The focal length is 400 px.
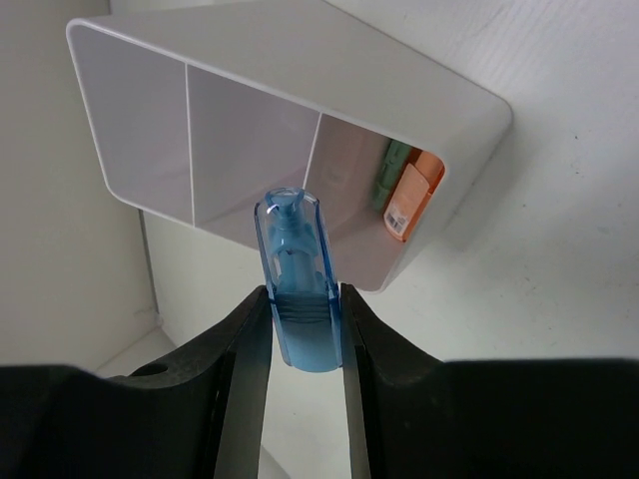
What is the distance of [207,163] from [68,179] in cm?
40.2

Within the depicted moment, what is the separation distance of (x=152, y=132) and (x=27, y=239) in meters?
0.414

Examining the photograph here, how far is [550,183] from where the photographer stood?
189 millimetres

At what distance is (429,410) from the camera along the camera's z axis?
34 mm

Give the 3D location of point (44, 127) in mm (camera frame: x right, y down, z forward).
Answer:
(-304, -127, 428)

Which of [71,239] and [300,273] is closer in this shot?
[300,273]

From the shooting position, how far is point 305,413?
21.63 inches

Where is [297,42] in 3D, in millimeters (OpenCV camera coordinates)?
(-11, -90, 176)

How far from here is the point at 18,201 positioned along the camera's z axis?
46.0cm

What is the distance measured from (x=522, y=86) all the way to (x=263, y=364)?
165mm

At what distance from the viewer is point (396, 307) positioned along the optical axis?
311 mm

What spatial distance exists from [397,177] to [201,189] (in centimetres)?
10.6

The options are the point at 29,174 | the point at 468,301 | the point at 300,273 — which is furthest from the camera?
the point at 29,174

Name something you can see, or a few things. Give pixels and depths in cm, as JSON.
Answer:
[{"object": "white box", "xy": [419, 95], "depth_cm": 16.8}]

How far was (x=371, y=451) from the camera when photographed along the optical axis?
0.206ft

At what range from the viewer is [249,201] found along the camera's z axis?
9.20 inches

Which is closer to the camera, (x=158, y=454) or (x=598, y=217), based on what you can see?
(x=158, y=454)

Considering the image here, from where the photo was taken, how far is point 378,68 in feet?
0.578
